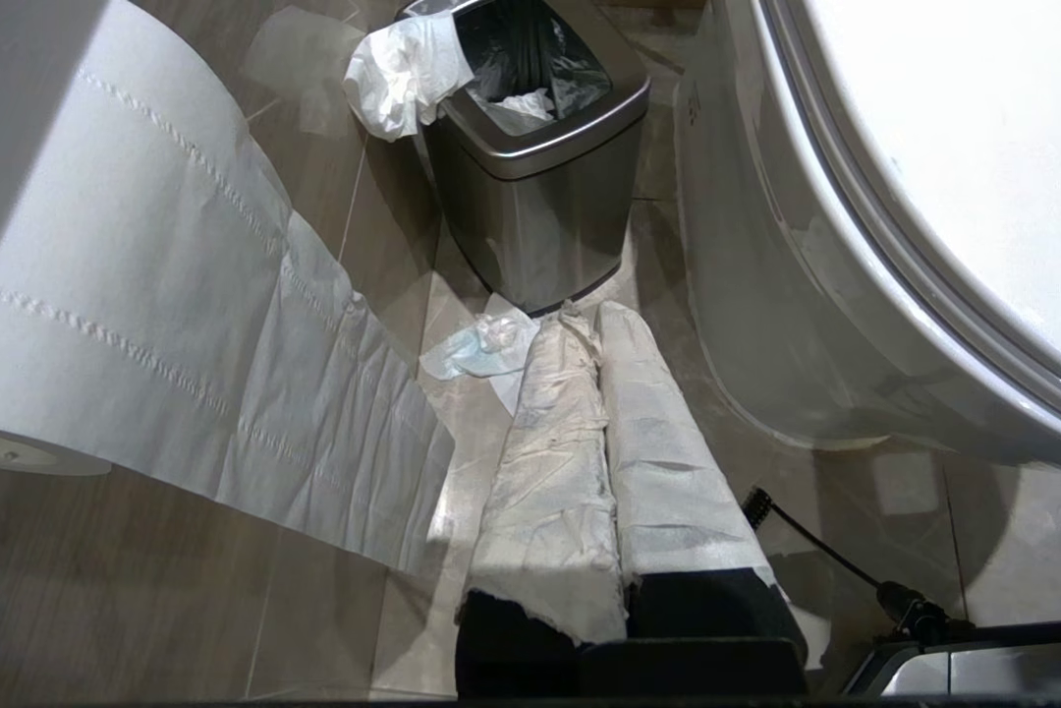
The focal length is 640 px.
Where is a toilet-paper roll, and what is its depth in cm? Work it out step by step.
Location: (141, 330)
Endpoints: (116, 463), (227, 94)
Size in pixels = sqrt((227 - 116)^2 + (463 - 94)^2) = 385 px
Physical size: about 9.5 cm
Depth = focal length * physical size / size in pixels = 640 * 9.5 / 385 = 15.8 cm
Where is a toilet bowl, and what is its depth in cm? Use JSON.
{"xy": [919, 153], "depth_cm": 32.3}
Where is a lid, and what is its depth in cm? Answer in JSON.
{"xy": [988, 96], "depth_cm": 33.6}
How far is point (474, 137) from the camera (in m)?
0.558
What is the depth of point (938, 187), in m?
0.316
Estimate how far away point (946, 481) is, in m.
0.711
